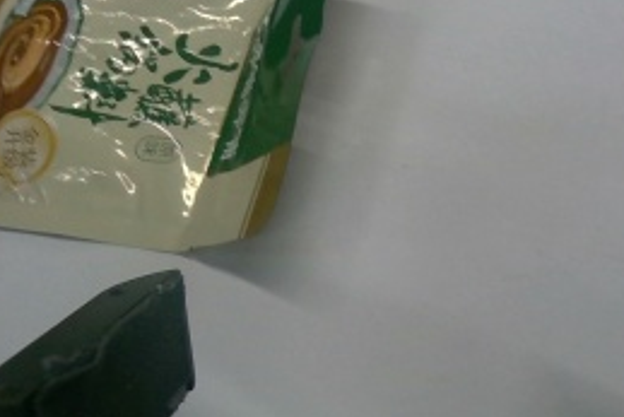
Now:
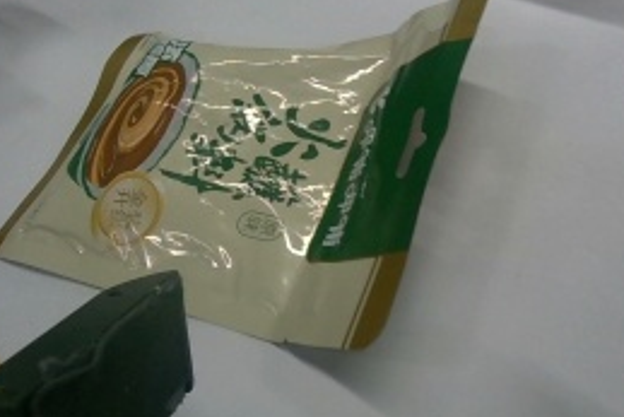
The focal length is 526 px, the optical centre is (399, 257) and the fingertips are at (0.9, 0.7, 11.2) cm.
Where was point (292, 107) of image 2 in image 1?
[182, 35]
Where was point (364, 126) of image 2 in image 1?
[253, 46]
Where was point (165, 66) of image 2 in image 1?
[44, 4]
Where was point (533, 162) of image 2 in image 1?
[413, 67]
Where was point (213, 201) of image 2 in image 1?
[108, 131]
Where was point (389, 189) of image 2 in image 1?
[273, 95]
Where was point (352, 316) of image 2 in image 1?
[246, 209]
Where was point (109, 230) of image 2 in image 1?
[3, 170]
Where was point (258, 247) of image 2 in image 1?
[159, 169]
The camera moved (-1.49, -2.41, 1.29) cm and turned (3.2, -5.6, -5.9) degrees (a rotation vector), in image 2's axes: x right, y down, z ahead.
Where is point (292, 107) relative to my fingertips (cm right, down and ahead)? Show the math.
Same point in image 1: (182, 35)
Lens distortion: small
Corrected for the turn = (182, 35) rotated by (-3.2, 5.6, 5.9) degrees = (265, 58)
Shift in y = 58 - 107 = -49 px
Pixels from centre = 58 - 257 = -199 px
Depth = (focal length * move down - pixels from centre * move ahead) / shift = (526 * (-2.41) - (-199) * 1.29) / (-49) = (-1267.66 - (-256.71)) / (-49) = -1010.95 / (-49) = 20.6 cm
Right of the camera = (x - centre x) * depth / focal length = (292 - 399) * 20.6 / 526 = -4.2 cm
Down from the camera = (y - centre y) * depth / focal length = (107 - 257) * 20.6 / 526 = -5.9 cm
Offset = (right, down, depth) - fingertips = (-4.2, -5.9, 20.6) - (0.9, 0.7, 11.2) = (-5.1, -6.6, 9.4) cm
Would closing now pinch that exact spot? no
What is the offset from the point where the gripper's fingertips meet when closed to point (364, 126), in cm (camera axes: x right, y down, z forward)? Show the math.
Same point in image 1: (253, 46)
Lens distortion: small
Corrected for the turn = (253, 46) rotated by (-3.2, 5.6, 5.9) degrees = (329, 72)
Shift in y = 72 - 126 = -54 px
Pixels from centre = 72 - 257 = -185 px
Depth = (focal length * move down - pixels from centre * move ahead) / shift = (526 * (-2.41) - (-185) * 1.29) / (-54) = (-1267.66 - (-238.65)) / (-54) = -1029.01 / (-54) = 19.1 cm
Right of the camera = (x - centre x) * depth / focal length = (364 - 399) * 19.1 / 526 = -1.3 cm
Down from the camera = (y - centre y) * depth / focal length = (126 - 257) * 19.1 / 526 = -4.8 cm
Offset = (right, down, depth) - fingertips = (-1.3, -4.8, 19.1) - (0.9, 0.7, 11.2) = (-2.2, -5.5, 7.9) cm
Would closing now pinch that exact spot? no
